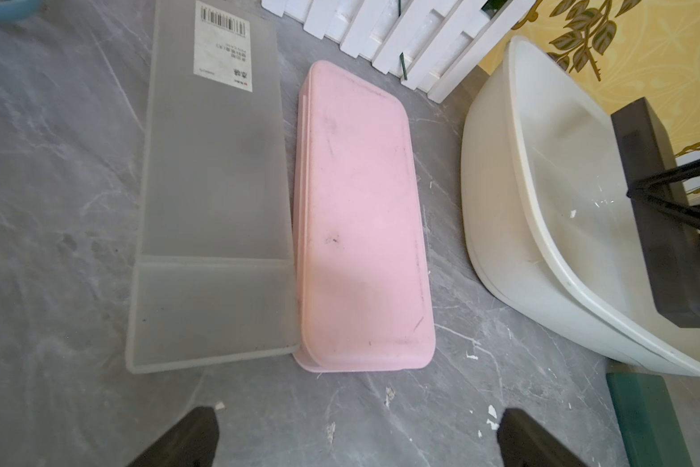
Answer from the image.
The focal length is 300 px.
The Euclidean distance from the gripper fingertips to the pink case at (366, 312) is 7.6 cm.
